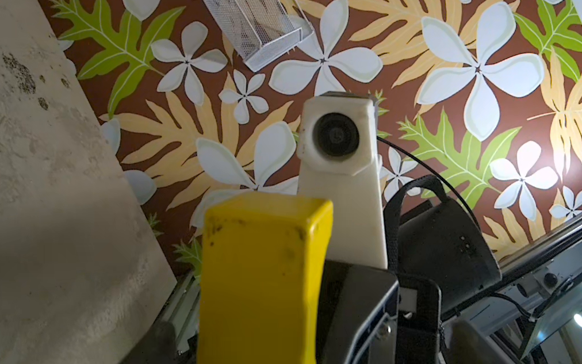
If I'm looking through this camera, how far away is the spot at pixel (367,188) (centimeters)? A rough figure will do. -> 18 centimeters
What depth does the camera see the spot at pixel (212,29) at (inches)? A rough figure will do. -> 29 inches
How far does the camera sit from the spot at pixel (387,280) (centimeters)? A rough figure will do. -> 17 centimeters
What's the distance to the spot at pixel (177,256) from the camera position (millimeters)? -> 806 millimeters
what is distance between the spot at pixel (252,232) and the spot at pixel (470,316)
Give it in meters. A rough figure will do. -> 0.78 meters
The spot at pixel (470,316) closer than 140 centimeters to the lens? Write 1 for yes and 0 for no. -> 1
